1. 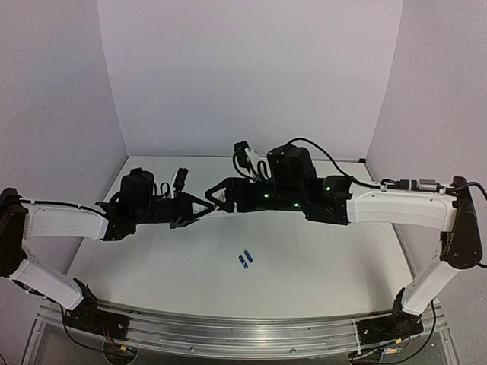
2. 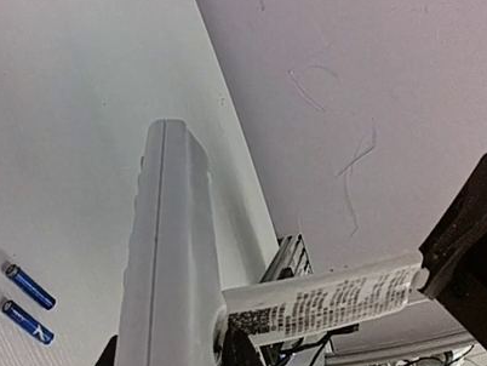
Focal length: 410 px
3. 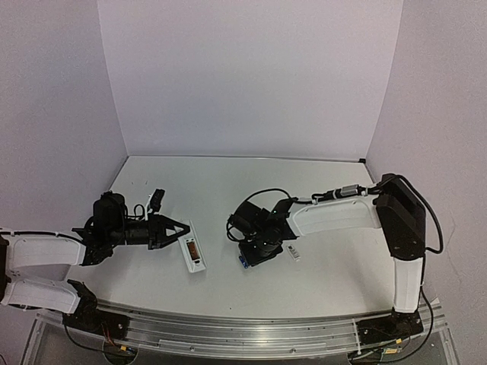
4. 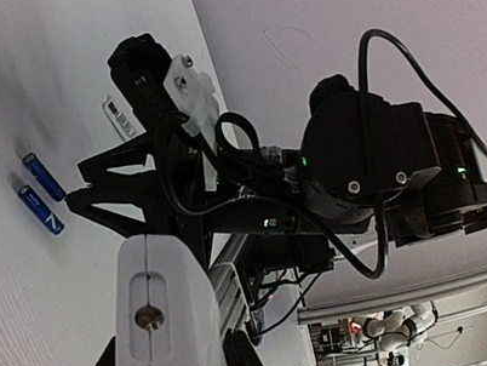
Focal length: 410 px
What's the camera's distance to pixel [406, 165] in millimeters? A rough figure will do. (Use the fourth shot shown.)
182mm

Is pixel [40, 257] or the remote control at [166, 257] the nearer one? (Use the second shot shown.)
the remote control at [166, 257]

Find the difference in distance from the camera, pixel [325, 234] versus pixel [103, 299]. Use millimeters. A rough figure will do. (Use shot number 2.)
463mm

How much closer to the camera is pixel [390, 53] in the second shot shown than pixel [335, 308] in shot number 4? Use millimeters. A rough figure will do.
217mm

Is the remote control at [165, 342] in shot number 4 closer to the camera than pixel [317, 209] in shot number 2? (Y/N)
Y

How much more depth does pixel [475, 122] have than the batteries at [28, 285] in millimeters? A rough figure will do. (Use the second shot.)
405mm

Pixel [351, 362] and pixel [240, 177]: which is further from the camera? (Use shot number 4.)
pixel [351, 362]

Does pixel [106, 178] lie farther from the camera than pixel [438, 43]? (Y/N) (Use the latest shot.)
N

